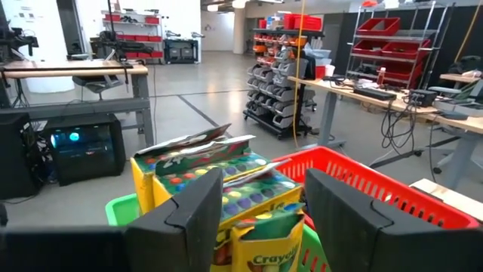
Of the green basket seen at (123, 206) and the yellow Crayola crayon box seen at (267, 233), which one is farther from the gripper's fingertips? the green basket
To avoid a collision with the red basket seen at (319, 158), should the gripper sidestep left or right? left
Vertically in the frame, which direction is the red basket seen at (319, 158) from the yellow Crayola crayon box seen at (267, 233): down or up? up
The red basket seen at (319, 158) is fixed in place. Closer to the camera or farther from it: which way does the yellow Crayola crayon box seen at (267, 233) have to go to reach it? farther
